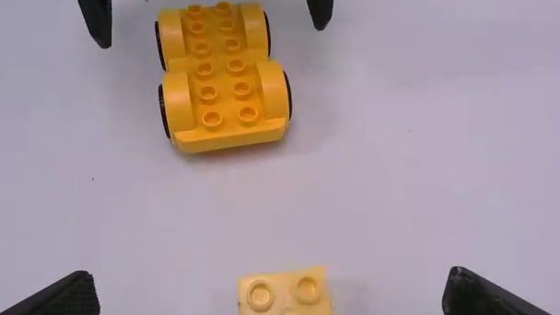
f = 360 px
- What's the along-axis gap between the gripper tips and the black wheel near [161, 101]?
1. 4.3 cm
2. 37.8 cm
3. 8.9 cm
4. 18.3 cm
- 3.
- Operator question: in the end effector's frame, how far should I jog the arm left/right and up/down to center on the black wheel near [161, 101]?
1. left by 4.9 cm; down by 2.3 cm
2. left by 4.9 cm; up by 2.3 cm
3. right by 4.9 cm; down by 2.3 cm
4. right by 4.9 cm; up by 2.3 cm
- 2.
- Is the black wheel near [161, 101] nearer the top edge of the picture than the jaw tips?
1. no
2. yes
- 2.
